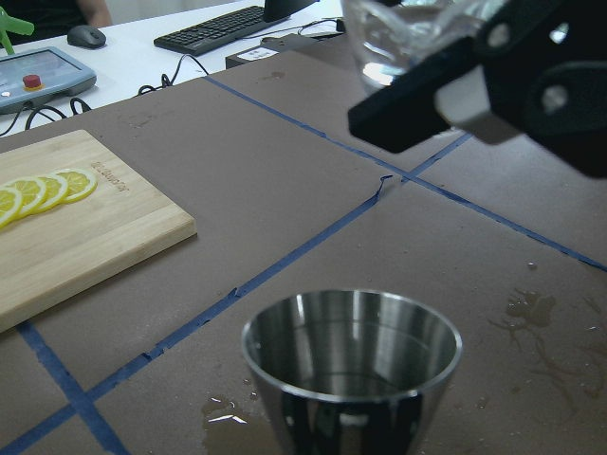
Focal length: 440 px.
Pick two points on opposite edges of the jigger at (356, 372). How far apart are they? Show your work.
Actual span: about 5.2 cm
Edges: (249, 372), (453, 372)
Span in the image = 453 - 249 = 204 px
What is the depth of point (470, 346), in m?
0.34
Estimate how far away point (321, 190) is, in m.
0.49
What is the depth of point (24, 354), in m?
0.31
